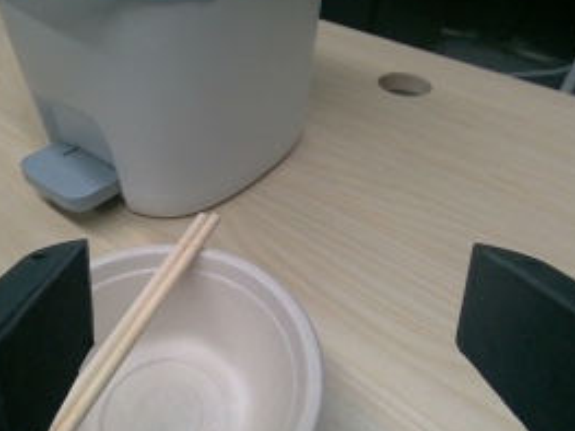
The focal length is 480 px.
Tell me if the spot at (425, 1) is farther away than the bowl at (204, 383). Yes
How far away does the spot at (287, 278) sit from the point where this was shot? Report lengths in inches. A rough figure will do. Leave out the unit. 11
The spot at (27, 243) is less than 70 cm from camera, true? Yes
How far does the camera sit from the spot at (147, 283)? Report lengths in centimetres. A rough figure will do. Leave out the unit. 22
